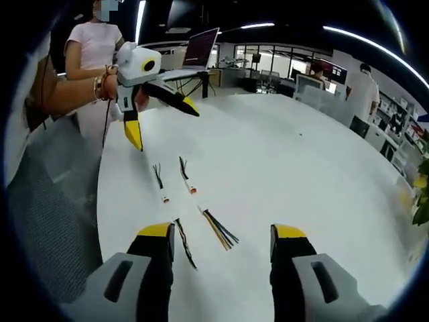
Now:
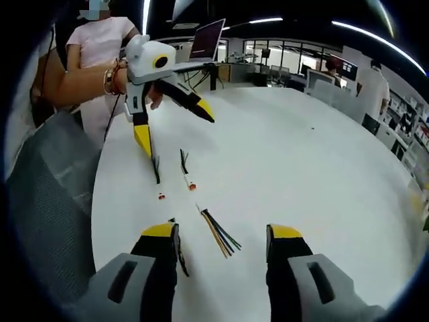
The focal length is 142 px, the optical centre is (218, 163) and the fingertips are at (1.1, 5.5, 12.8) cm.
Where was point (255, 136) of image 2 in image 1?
[247, 143]
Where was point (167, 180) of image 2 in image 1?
[170, 185]
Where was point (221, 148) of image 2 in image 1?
[215, 153]
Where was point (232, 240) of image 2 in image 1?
[231, 235]
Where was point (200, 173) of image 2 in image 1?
[199, 177]
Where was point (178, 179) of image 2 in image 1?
[180, 184]
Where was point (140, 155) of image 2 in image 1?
[141, 163]
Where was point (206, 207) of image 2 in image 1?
[207, 208]
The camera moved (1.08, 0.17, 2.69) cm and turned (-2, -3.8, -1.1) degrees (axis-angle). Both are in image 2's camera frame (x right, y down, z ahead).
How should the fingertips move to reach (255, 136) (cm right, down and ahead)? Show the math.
Same point in image 1: (247, 143)
Lens distortion: small
With the camera's turn undone = (247, 143) rotated by (2, 3.8, 1.1) degrees = (258, 138)
Shift in x = 258 - 255 = 3 px, too small to triangulate
Estimated depth: about 31.8 cm
Right of the camera: about 8.5 cm
Down from the camera: about -6.2 cm
From the fingertips = (right, down, depth) - fingertips = (8.5, -6.2, 31.8) - (1.1, 5.5, 12.8) = (7.4, -11.7, 19.0) cm
Between the fingers? no
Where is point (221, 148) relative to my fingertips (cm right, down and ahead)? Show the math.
Same point in image 1: (215, 153)
Lens distortion: small
With the camera's turn undone = (215, 153) rotated by (2, 3.8, 1.1) degrees = (225, 148)
Shift in x = 225 - 221 = 4 px, too small to triangulate
Estimated depth: about 28.2 cm
Right of the camera = (x - centre x) * depth / focal length = (221 - 218) * 28.2 / 142 = 0.6 cm
Down from the camera = (y - centre y) * depth / focal length = (148 - 163) * 28.2 / 142 = -3.0 cm
From the fingertips = (right, down, depth) - fingertips = (0.6, -3.0, 28.2) - (1.1, 5.5, 12.8) = (-0.5, -8.5, 15.4) cm
Between the fingers? no
